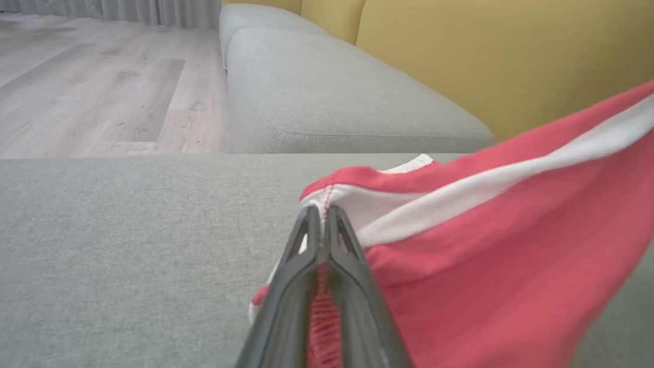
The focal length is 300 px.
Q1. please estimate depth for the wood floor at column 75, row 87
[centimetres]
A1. 130 cm.

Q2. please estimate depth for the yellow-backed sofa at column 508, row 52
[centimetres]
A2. 70 cm.

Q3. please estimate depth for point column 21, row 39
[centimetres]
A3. 182 cm.

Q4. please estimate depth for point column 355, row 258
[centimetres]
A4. 8 cm.

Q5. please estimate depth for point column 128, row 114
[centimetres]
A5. 116 cm.

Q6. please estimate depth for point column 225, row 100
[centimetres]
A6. 146 cm.

